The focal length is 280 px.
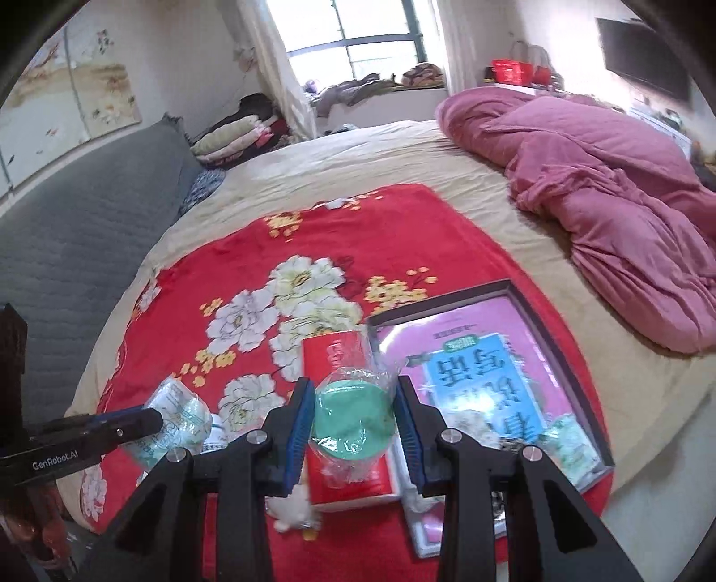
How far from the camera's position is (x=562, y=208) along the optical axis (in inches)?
15.19

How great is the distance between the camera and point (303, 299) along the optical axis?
0.47 meters

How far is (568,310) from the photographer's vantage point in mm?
328

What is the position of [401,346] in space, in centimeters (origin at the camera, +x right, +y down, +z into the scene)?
(6.1, 4.5, 35.7)

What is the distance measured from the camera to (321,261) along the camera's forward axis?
52.7 centimetres

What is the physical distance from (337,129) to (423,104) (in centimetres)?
104.0

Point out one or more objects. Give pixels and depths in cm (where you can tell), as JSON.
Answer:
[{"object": "green sponge", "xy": [351, 418], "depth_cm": 11.3}, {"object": "tissue pack", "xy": [178, 416], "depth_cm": 16.5}, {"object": "dark-rimmed tray", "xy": [525, 307], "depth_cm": 32.9}, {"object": "pink duvet", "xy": [603, 188]}, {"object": "red box", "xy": [333, 358], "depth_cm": 27.3}]

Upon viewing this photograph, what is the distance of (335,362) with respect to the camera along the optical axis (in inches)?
10.62

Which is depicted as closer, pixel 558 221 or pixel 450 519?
pixel 450 519

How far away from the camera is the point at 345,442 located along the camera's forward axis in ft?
0.36

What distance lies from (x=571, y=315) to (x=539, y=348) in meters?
0.10

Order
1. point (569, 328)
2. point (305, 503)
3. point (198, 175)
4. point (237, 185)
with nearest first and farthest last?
point (305, 503), point (569, 328), point (237, 185), point (198, 175)

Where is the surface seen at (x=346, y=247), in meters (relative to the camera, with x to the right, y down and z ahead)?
(-0.018, -0.132, 0.545)

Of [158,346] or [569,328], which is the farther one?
[158,346]

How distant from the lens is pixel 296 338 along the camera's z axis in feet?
1.33

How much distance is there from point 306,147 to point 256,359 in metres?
1.39

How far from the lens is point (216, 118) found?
177.2cm

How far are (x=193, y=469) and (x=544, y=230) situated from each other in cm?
65.1
